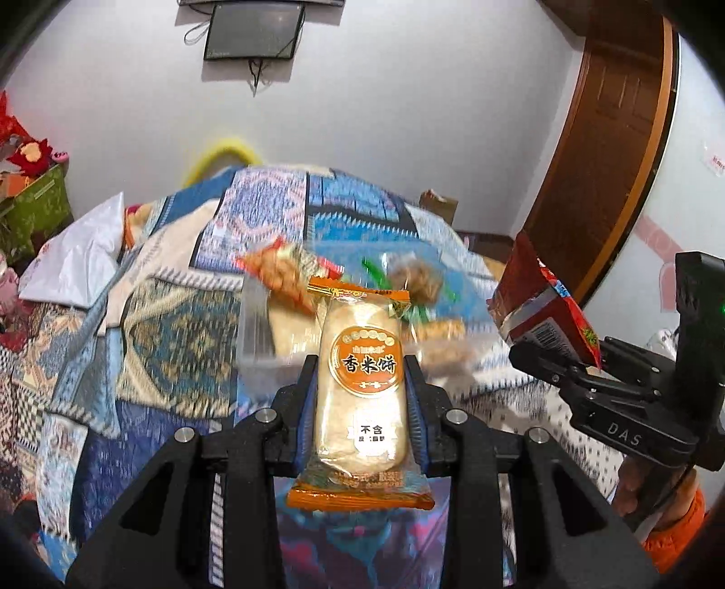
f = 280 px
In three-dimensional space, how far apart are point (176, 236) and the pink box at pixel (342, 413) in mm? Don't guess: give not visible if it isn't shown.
not visible
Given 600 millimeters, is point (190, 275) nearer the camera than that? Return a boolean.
True
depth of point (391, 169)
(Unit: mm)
1443 millimeters.
